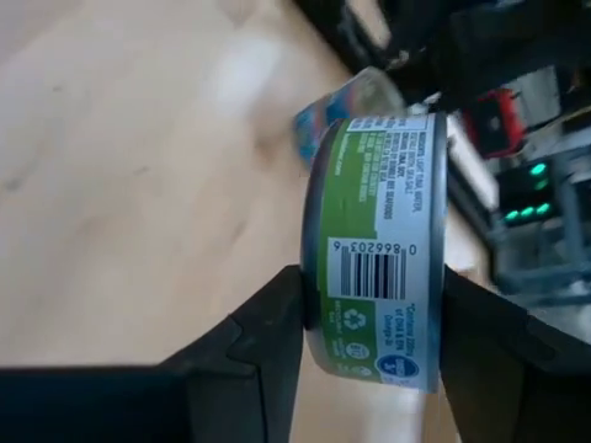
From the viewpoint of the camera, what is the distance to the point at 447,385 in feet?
0.280

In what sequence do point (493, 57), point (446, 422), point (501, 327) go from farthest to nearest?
point (446, 422) > point (493, 57) > point (501, 327)

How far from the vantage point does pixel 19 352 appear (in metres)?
0.218

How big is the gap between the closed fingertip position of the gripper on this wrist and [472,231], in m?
0.670

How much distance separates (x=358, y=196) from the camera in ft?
0.315

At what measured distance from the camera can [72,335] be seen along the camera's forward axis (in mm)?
236

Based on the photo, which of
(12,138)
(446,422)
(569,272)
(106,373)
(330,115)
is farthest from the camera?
(569,272)

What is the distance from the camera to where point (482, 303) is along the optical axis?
78 millimetres

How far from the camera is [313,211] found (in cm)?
10.0

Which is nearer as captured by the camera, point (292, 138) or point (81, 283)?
point (81, 283)

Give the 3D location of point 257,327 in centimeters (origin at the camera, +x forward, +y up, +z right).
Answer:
(7.1, -1.9, -0.6)

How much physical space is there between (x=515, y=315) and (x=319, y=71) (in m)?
0.447

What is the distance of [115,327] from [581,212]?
12.443 feet

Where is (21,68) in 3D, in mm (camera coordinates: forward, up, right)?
(251, 92, -165)

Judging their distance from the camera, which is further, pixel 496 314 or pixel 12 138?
pixel 12 138

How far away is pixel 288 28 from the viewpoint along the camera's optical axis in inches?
17.70

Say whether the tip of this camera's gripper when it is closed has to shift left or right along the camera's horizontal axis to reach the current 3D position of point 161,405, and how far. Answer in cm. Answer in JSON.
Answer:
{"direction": "left", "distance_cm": 2.9}

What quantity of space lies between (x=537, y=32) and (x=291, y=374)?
7.67 inches

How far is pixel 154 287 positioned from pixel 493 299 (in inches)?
9.43

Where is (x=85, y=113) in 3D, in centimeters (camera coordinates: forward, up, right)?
(27.1, 7.1, -13.7)

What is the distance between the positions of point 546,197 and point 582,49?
3660 mm

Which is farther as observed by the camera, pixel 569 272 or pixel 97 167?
pixel 569 272

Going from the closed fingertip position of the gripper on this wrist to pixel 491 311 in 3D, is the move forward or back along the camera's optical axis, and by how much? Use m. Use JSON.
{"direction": "back", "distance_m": 0.034}

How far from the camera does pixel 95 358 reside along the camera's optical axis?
0.793 ft

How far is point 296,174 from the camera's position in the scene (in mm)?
403

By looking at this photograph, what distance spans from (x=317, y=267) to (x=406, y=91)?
45.5 cm

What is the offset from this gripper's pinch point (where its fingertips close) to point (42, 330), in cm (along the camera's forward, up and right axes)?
(11.9, -4.1, -15.5)
